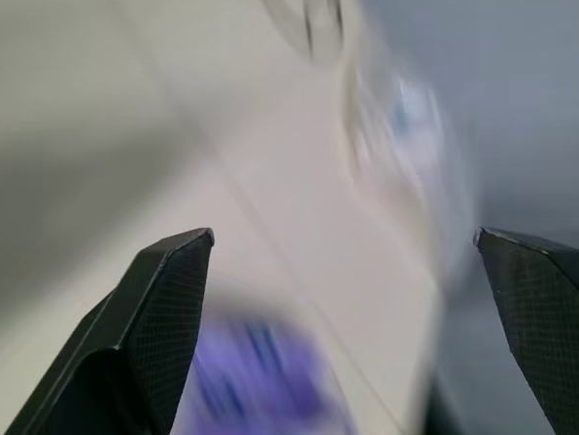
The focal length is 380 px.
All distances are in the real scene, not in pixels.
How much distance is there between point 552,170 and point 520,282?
3.024 feet

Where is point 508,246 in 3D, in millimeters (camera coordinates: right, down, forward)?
(50, 7, 88)

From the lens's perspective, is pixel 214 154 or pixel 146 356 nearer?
pixel 146 356

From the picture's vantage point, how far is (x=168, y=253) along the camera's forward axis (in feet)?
0.247

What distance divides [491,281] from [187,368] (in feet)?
0.249

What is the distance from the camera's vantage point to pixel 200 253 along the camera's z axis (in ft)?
0.307

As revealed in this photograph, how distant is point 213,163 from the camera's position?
0.278m

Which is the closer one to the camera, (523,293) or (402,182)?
(523,293)

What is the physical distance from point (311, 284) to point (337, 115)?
20.3cm

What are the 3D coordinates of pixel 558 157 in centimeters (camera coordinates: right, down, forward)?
(58.0, -13.0, 82.8)

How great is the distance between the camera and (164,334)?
0.070m

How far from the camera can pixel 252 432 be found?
177 mm

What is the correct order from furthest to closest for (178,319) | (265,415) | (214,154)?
(214,154) > (265,415) > (178,319)

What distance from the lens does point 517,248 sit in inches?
3.35

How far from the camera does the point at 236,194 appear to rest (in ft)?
0.947

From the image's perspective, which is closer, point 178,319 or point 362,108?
point 178,319

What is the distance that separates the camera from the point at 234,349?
0.200 meters

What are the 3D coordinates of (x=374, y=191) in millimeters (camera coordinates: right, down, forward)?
(95, -29, 432)

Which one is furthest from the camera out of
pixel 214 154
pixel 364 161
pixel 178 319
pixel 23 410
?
pixel 364 161

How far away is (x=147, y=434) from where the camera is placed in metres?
0.066

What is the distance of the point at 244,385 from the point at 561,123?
2.986 feet

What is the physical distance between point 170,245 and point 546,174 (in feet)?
3.156
